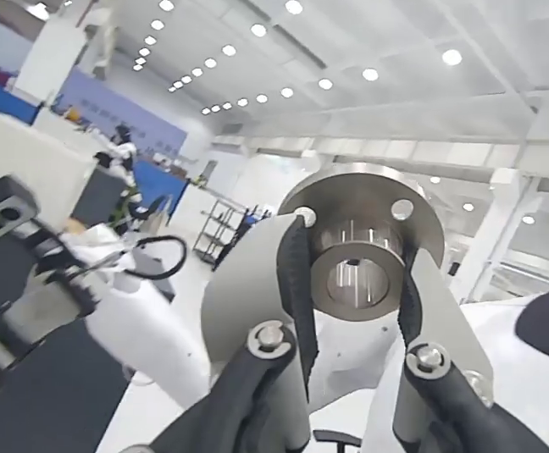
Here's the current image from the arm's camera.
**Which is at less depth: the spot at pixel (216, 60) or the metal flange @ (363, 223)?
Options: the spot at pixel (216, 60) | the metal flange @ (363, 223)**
the metal flange @ (363, 223)

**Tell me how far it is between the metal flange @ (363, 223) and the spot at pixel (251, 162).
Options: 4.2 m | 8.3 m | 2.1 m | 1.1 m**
8.3 m

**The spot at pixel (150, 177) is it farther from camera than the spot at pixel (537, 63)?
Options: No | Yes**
Yes

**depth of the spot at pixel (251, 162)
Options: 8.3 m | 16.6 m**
8.3 m

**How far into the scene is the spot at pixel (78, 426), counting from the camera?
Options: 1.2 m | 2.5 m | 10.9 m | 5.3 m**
1.2 m

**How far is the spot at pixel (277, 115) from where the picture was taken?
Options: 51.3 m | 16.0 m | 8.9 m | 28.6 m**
8.9 m

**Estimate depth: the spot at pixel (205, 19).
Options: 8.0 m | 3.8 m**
8.0 m

